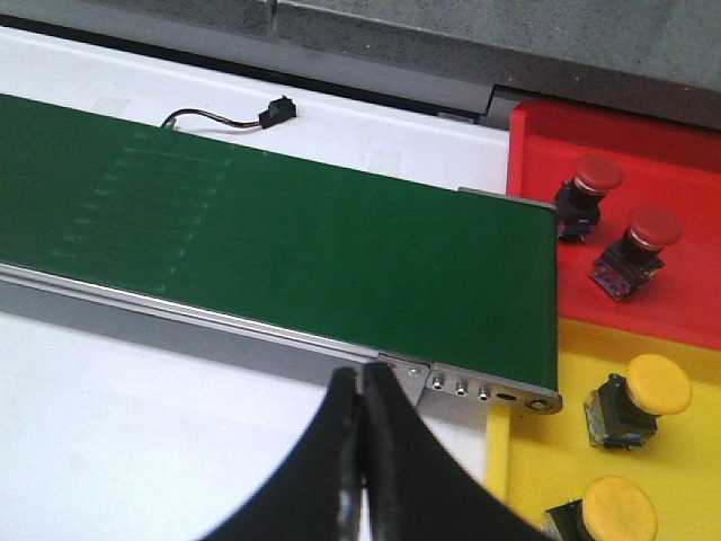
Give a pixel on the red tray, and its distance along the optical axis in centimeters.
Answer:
[665, 145], 55.0 centimeters

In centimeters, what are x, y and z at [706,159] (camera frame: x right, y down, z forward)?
(34.4, -9.6, 55.0)

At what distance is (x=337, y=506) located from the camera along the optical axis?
6.7 cm

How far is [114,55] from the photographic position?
60.4 cm

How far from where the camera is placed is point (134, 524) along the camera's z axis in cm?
33.7

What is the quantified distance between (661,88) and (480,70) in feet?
0.52

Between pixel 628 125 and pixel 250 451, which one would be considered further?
pixel 628 125

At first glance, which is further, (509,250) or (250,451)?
(509,250)

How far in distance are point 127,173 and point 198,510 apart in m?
0.24

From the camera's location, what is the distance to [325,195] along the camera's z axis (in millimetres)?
413

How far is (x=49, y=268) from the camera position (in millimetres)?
357

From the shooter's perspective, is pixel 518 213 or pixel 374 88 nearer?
pixel 518 213

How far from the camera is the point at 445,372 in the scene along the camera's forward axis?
338 mm

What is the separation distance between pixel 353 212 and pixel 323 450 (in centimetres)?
33.1

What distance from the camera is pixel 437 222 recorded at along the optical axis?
0.41 metres

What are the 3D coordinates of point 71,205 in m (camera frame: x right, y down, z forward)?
(-0.198, -0.036, 0.389)

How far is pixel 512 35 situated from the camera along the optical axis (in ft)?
1.69

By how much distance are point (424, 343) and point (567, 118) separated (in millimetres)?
326
